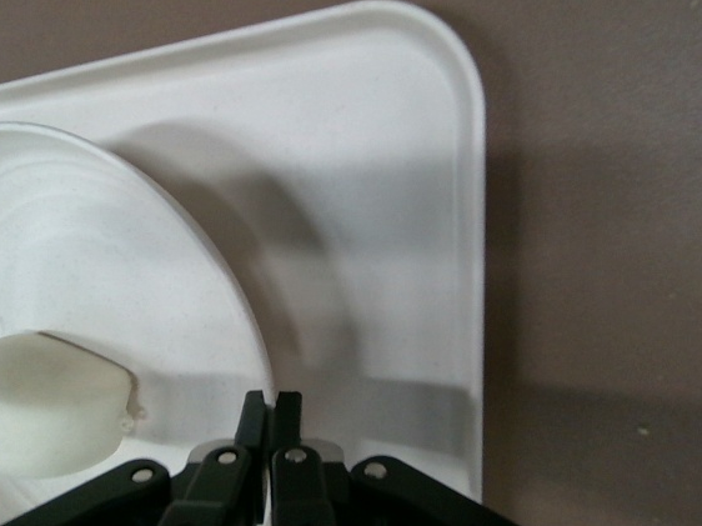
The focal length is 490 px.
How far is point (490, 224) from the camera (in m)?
0.140
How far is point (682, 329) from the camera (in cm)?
12.1
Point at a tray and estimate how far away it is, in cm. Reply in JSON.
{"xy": [376, 190], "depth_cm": 15.4}
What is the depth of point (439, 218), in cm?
14.6
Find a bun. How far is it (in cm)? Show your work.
Position in the image: (46, 422)
Opposite edges: (47, 335), (47, 477)
Span in pixels = 477 - 335 = 142 px
True span ≈ 5.3 cm
Depth = focal length · true span / span in pixels = 490 · 5.3 / 142 = 18.3 cm
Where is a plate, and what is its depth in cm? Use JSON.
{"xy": [65, 265], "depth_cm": 19.2}
